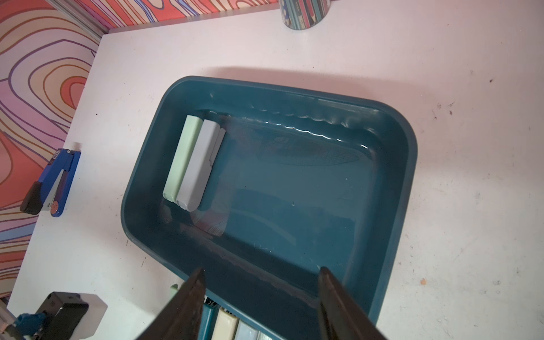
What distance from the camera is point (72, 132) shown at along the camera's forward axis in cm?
50.4

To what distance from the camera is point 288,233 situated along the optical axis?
269mm

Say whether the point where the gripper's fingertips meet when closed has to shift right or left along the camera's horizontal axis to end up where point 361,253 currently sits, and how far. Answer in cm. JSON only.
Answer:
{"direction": "right", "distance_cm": 11.8}

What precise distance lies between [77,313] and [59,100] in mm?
588

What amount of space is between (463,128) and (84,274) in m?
0.67

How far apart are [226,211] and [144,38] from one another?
480 mm

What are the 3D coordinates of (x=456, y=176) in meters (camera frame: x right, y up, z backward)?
(0.227, -0.007, -0.223)

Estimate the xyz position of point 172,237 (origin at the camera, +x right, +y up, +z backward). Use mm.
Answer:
(-144, -99, -300)

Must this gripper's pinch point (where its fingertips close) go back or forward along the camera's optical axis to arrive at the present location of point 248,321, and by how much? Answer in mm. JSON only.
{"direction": "forward", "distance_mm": 96}

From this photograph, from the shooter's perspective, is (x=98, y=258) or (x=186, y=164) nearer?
(x=186, y=164)

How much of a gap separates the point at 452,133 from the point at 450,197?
74 mm

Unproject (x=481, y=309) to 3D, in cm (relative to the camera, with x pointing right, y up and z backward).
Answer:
(22.3, -13.4, -19.5)

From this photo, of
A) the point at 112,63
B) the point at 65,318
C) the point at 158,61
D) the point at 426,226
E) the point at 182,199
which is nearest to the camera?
the point at 65,318

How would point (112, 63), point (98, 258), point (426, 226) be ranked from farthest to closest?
point (112, 63), point (98, 258), point (426, 226)

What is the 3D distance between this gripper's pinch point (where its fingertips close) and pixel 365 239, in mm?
186

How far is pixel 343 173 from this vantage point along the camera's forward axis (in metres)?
0.26

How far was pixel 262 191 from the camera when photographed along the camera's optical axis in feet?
0.96

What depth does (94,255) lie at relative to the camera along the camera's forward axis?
38.2cm

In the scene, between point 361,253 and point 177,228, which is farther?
point 177,228

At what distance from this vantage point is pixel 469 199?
0.706 feet

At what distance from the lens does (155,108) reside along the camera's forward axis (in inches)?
16.36

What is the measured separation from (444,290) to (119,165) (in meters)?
0.57

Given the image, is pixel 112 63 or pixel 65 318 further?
pixel 112 63

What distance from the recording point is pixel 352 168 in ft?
0.85

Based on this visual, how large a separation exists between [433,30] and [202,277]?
1.286 ft

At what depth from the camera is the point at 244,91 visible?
0.27 m

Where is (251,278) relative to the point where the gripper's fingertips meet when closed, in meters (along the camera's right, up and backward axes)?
(-0.018, -0.086, -0.162)
